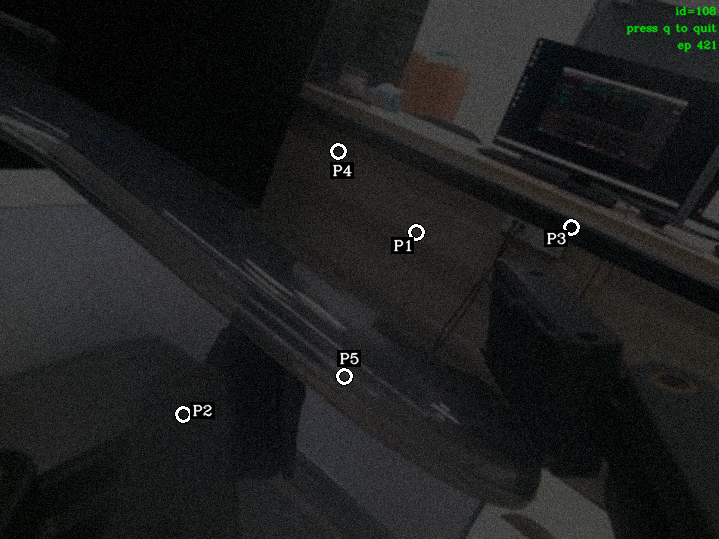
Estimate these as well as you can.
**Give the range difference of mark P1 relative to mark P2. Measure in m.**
I'd say 1.43 m.

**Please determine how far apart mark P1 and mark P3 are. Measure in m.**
0.61 m

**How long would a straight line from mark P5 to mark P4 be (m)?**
Estimated: 1.57 m.

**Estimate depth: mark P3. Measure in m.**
0.94 m, roughly.

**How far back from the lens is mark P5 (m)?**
Its depth is about 0.07 m.

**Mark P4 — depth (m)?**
Around 1.58 m.

